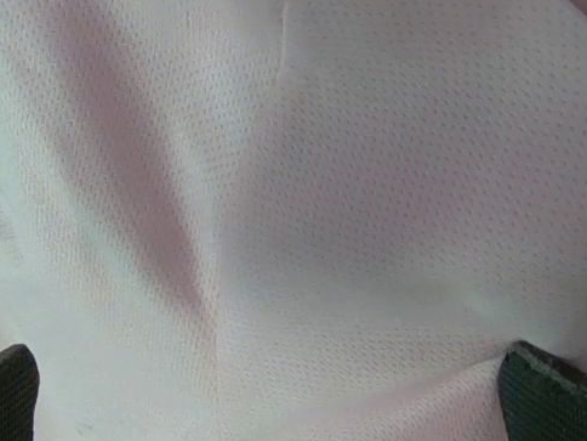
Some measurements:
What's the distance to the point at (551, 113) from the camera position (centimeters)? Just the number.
11.5

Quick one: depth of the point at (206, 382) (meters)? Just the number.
0.180

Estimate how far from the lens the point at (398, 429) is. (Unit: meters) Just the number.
0.153

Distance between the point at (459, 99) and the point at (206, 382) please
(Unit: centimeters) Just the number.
9.3

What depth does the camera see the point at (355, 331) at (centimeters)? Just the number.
14.6

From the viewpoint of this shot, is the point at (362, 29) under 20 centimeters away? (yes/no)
yes

